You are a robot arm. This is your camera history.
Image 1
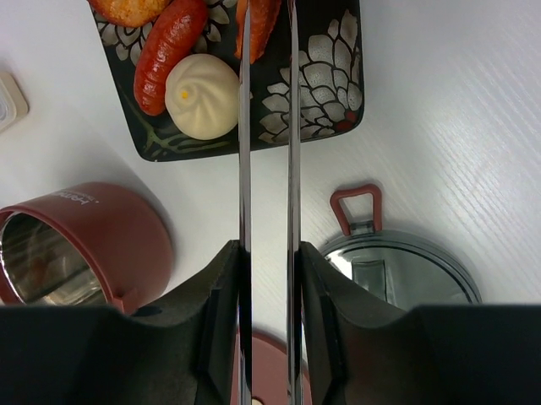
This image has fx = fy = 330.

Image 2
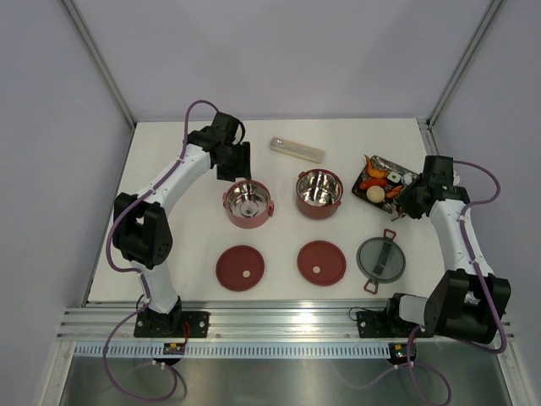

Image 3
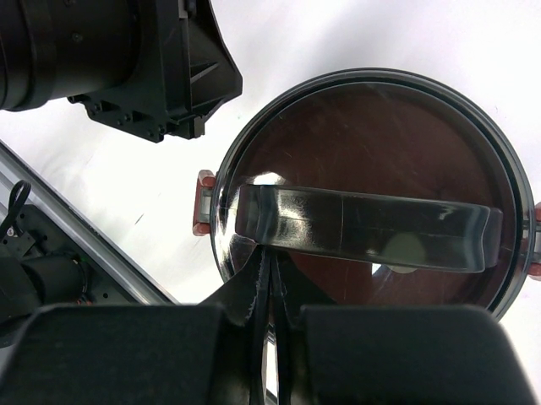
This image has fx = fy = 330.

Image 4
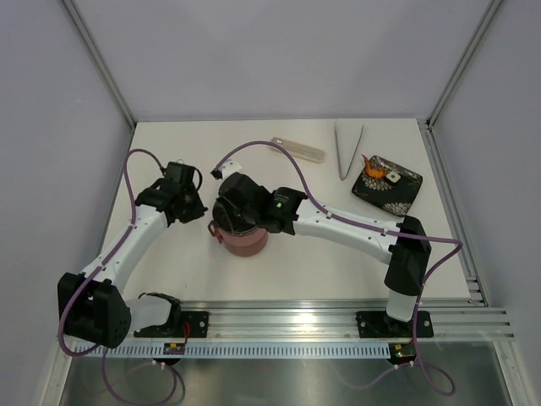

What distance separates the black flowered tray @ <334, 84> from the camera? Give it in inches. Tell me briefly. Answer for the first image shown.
About 8.5 inches.
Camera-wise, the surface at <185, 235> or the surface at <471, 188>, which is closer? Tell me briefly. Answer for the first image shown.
The surface at <471, 188>, it seems.
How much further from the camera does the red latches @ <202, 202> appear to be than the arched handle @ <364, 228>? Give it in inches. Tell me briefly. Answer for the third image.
3.1 inches behind.
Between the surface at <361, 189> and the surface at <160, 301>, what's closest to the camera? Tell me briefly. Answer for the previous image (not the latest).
The surface at <361, 189>, by the look of it.
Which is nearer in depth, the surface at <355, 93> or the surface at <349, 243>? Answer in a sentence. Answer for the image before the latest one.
It's the surface at <349, 243>.
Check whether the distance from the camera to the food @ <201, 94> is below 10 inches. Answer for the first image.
Yes.
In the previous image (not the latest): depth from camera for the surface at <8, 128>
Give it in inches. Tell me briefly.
15.6 inches from the camera.
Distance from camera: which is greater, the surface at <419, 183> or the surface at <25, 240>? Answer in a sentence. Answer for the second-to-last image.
The surface at <25, 240> is more distant.
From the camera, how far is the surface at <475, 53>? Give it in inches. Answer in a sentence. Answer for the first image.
I'd say 7.7 inches.
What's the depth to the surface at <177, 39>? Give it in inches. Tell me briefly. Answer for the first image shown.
Somewhere near 8.9 inches.
